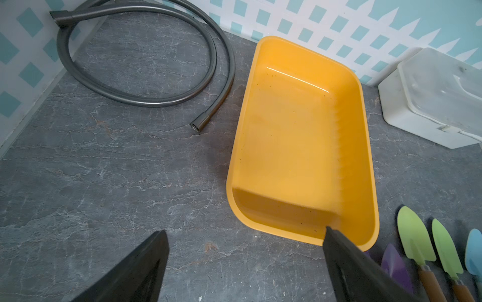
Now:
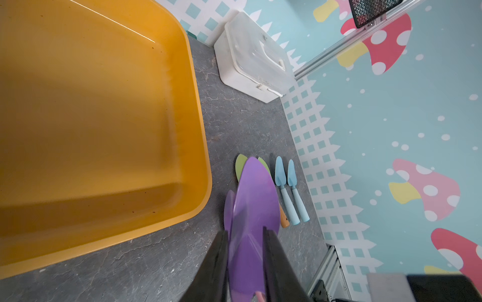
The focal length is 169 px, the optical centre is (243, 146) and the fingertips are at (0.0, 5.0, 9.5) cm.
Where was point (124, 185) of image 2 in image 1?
[297, 199]
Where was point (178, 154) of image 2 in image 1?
[339, 186]
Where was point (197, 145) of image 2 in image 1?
[364, 182]
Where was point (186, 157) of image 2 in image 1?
[347, 192]
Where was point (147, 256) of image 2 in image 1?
[307, 265]
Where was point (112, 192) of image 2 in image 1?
[290, 202]
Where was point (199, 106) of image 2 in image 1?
[369, 147]
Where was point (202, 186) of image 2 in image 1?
[366, 226]
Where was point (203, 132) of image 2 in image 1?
[371, 172]
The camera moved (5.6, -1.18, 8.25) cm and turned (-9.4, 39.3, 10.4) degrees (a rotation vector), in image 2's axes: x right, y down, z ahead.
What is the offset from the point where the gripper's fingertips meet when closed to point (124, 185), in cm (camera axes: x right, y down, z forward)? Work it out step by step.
Same point in image 1: (297, 199)
Lens distortion: small
Without the rotation = (297, 199) rotated by (9.4, -39.3, -10.4) degrees = (183, 170)
Disparity in x = 183 - 124 = 59 px
Pixels from centre = 183 - 243 = -60 px
Depth = (focal length * move right - pixels from centre * move ahead) / disparity = (169 * 5.6 - (-60) * 8.25) / 59 = (946.4 - (-495)) / 59 = 1441.4 / 59 = 24.4 cm
Right of the camera ~ -17.3 cm
Down from the camera ~ 5.2 cm
Offset = (right, down, depth) - fingertips = (-17.3, 5.2, 24.4) - (0.0, 5.0, 9.5) = (-17.3, 0.2, 14.9) cm
Between the fingers? no
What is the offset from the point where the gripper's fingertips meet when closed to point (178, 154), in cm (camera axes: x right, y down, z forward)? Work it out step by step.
Same point in image 1: (339, 186)
Lens distortion: small
Without the rotation = (339, 186) rotated by (9.4, -39.3, -10.4) degrees = (216, 148)
Disparity in x = 216 - 178 = 38 px
Pixels from centre = 216 - 243 = -27 px
Depth = (focal length * move right - pixels from centre * move ahead) / disparity = (169 * 5.6 - (-27) * 8.25) / 38 = (946.4 - (-222.75)) / 38 = 1169.15 / 38 = 30.8 cm
Right of the camera ~ -11.9 cm
Down from the camera ~ 1.3 cm
Offset = (right, down, depth) - fingertips = (-11.9, 1.3, 30.8) - (0.0, 5.0, 9.5) = (-11.9, -3.7, 21.3) cm
Between the fingers? no
